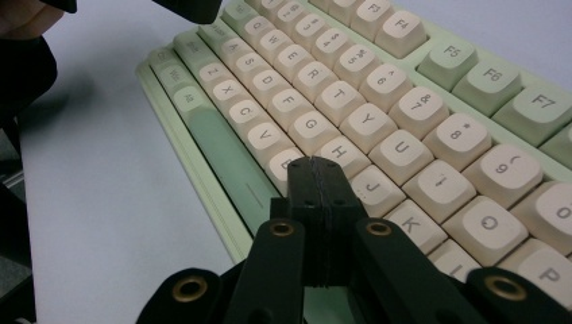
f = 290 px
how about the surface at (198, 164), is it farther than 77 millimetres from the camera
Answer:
yes
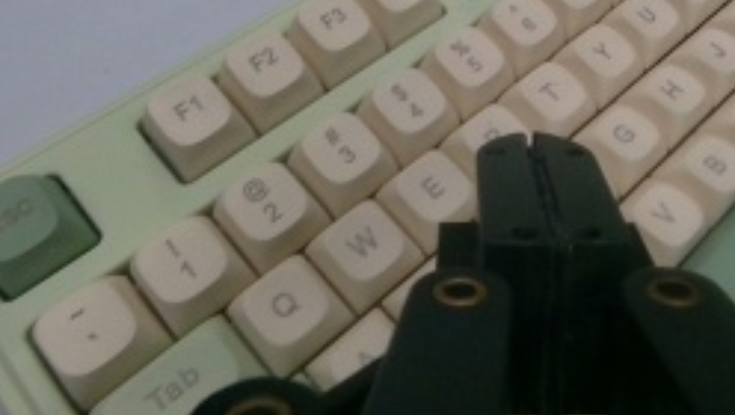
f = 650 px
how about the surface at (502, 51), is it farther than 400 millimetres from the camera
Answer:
no
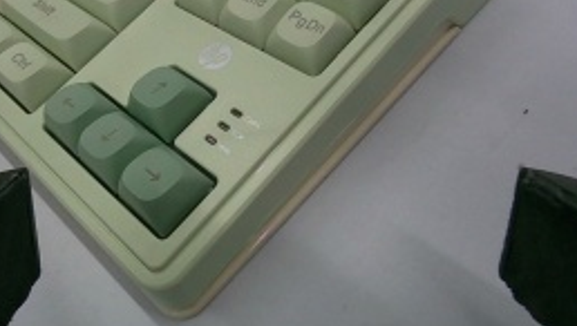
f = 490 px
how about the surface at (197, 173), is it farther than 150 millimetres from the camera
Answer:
no
